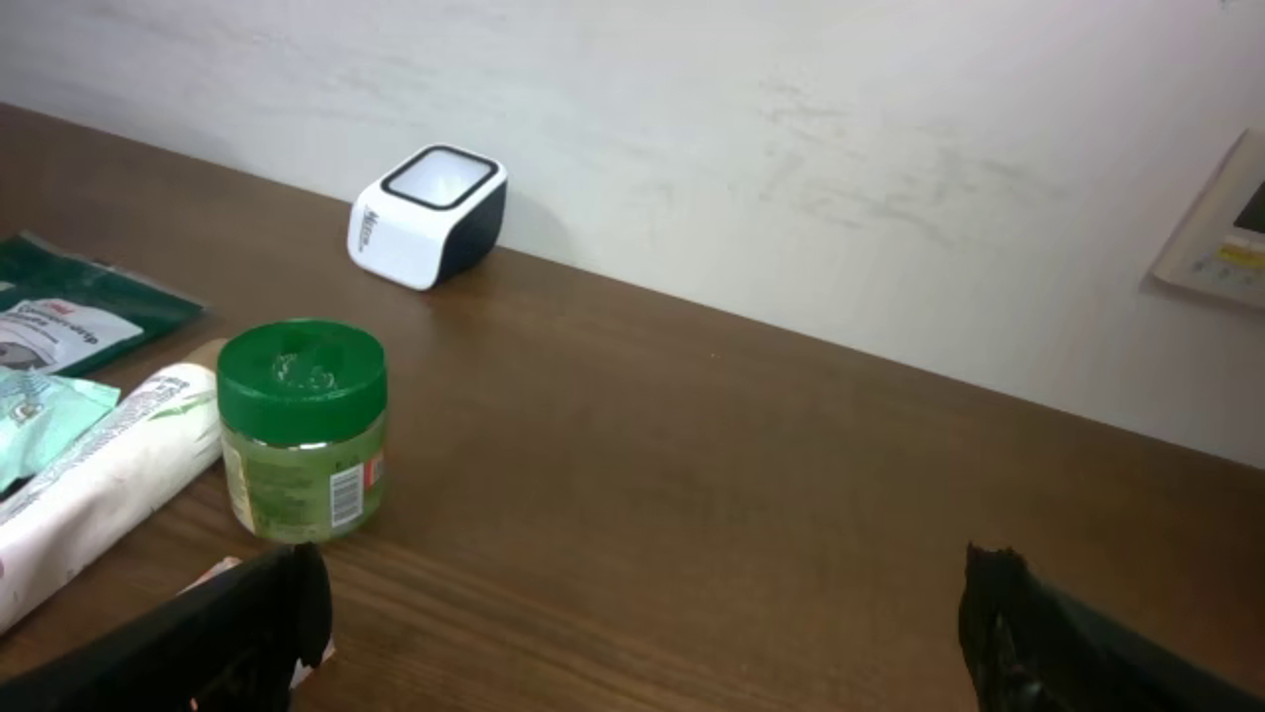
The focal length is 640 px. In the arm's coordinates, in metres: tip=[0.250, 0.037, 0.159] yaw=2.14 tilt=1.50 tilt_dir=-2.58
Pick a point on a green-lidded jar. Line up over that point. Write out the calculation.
Green-lidded jar: at (305, 364)
Going straight down, the gripper lands: below the image
Gap right in the image ≈ -0.123 m
Gap up in the image ≈ 0.166 m
Image right, in the arm's axes = (cos(yaw), sin(yaw)) = (cos(2.14), sin(2.14)) = (-0.539, 0.842)
Image up, in the arm's axes = (-sin(yaw), cos(yaw)) = (-0.842, -0.539)
Move = gap right * image right + gap up * image up = -0.123 * (-0.539, 0.842) + 0.166 * (-0.842, -0.539) = (-0.073, -0.193) m
Goal = tip + move = (0.250, 0.037) + (-0.073, -0.193) = (0.177, -0.156) m
Length of the move = sqrt((-0.073)^2 + (-0.193)^2) = 0.206 m
Lined up before moving (within 0.02 m)? 0.206 >= 0.02, so no
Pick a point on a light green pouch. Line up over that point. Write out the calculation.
Light green pouch: at (54, 406)
Going straight down, the gripper lands: below the image
Gap right in the image ≈ -0.226 m
Gap up in the image ≈ 0.157 m
Image right, in the arm's axes = (cos(yaw), sin(yaw)) = (cos(2.14), sin(2.14)) = (-0.539, 0.842)
Image up, in the arm's axes = (-sin(yaw), cos(yaw)) = (-0.842, -0.539)
Move = gap right * image right + gap up * image up = -0.226 * (-0.539, 0.842) + 0.157 * (-0.842, -0.539) = (-0.010, -0.275) m
Goal = tip + move = (0.250, 0.037) + (-0.010, -0.275) = (0.240, -0.238) m
Length of the move = sqrt((-0.010)^2 + (-0.275)^2) = 0.275 m
Lined up before moving (within 0.02 m)? 0.275 >= 0.02, so no
